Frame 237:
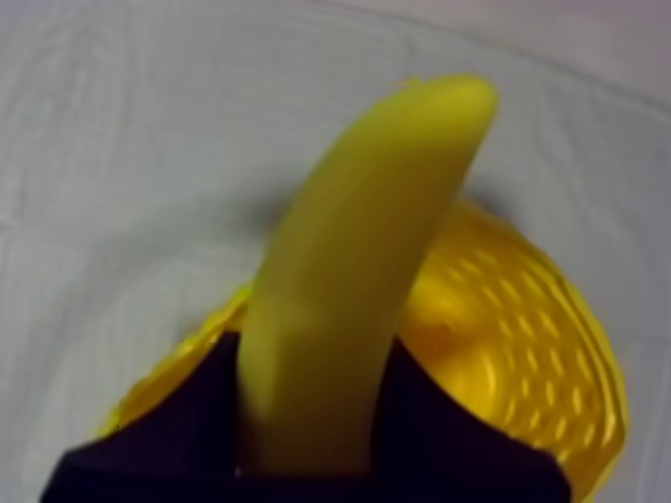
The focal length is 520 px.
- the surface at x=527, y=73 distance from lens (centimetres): 32.6
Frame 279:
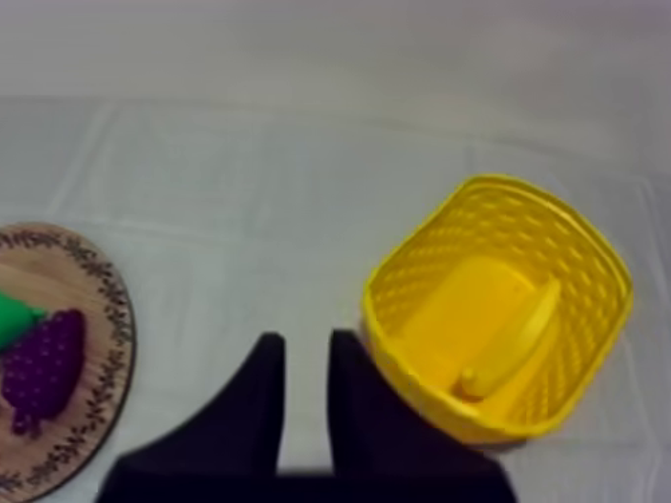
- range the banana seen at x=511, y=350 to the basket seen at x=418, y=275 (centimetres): 10.4
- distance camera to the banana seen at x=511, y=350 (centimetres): 42.0
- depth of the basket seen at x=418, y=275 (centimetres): 43.7
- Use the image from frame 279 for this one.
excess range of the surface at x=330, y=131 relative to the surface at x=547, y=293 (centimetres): 15.3
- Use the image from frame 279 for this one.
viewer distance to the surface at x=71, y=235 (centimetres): 48.9
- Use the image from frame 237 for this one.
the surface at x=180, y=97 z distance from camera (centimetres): 30.2
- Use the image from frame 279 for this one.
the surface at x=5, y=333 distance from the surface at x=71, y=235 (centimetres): 13.4
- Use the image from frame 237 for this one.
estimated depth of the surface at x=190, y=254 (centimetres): 28.8
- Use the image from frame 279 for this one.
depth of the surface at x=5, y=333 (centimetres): 39.4
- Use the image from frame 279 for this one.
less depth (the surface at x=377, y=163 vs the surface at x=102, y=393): surface at x=102, y=393
